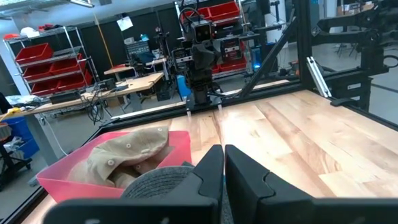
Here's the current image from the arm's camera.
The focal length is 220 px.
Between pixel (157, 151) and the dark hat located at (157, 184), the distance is 0.17 m.
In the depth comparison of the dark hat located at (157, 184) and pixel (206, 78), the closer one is the dark hat located at (157, 184).
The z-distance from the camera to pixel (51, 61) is 3.53 m.
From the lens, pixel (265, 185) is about 0.06 m away.
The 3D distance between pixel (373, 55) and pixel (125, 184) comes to 0.84 m.
